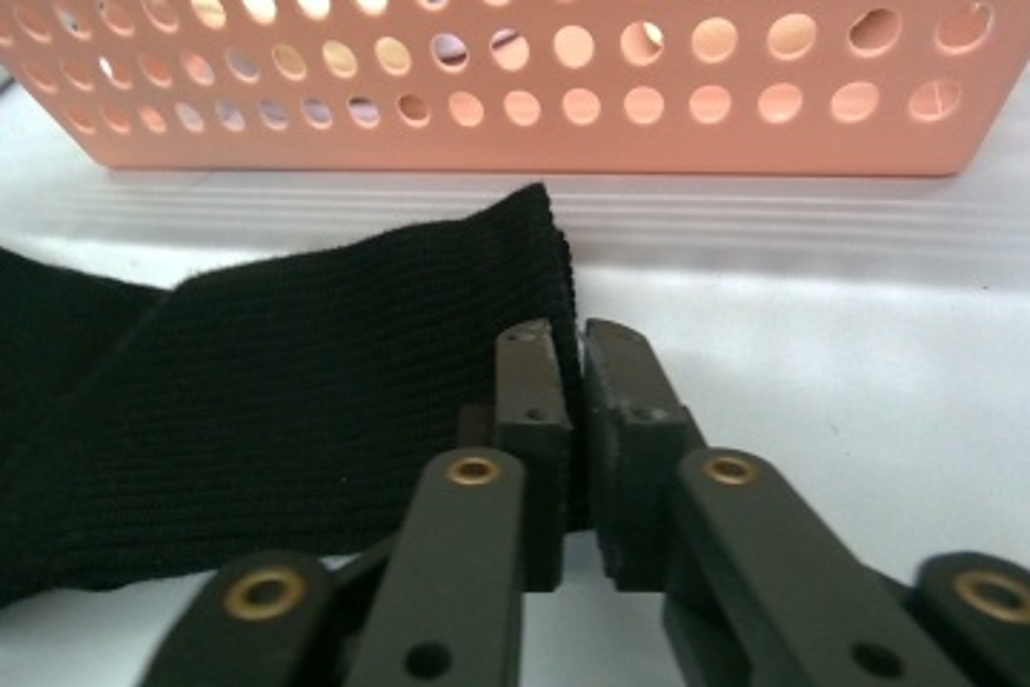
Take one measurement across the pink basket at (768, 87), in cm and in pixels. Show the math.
True size: about 26.0 cm
Edges: (27, 87), (1011, 87)
Size in pixels = 1011 - 27 = 984 px
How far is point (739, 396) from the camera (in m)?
0.121
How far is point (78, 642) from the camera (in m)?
0.117
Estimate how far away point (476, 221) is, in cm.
13.7
